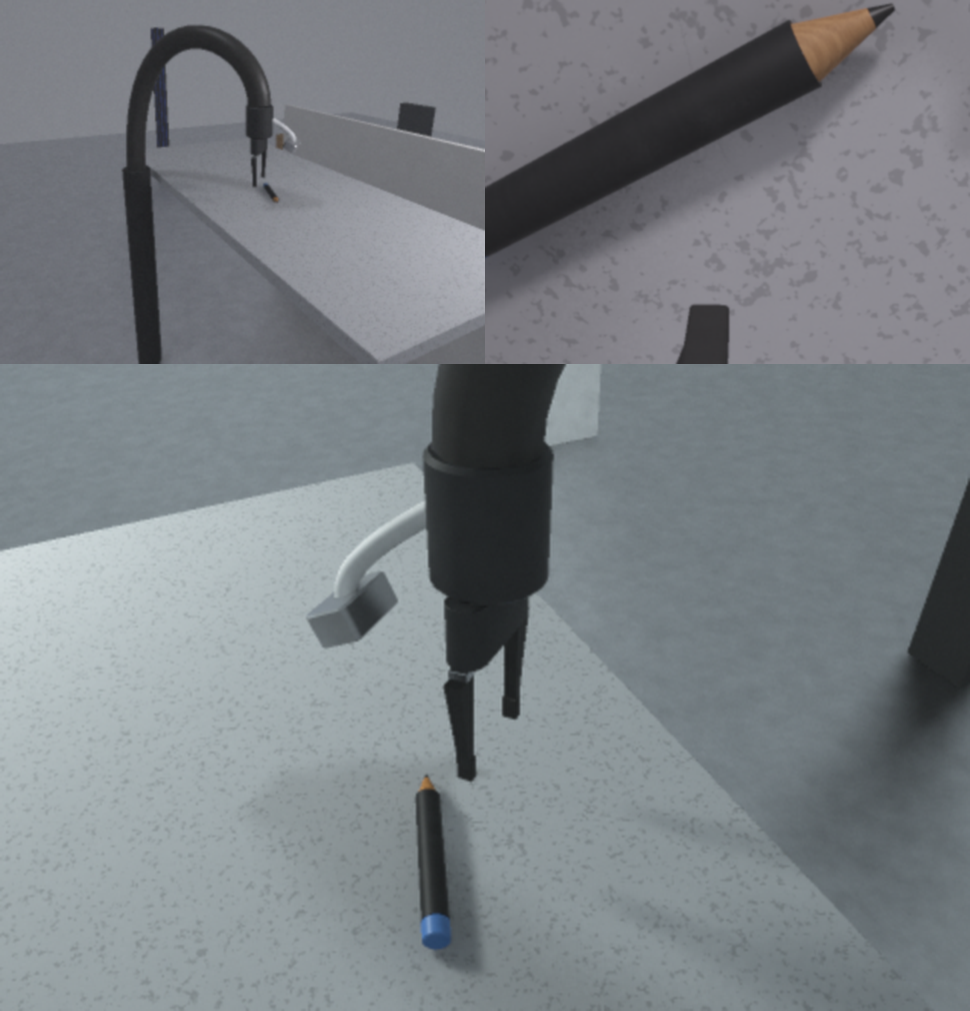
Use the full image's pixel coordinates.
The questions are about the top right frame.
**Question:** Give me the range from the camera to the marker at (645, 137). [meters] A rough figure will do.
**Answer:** About 0.14 meters from the camera.

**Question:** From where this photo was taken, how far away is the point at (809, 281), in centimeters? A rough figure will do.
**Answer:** It's 18 centimeters away.

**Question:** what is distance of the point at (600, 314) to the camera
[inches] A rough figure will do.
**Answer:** The camera is 8 inches from the point at (600, 314).

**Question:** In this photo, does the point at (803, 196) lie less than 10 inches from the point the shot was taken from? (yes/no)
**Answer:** yes

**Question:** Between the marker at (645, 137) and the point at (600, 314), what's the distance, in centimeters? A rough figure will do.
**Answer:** Around 7 centimeters, point to point.

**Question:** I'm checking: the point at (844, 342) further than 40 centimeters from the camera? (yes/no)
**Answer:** no

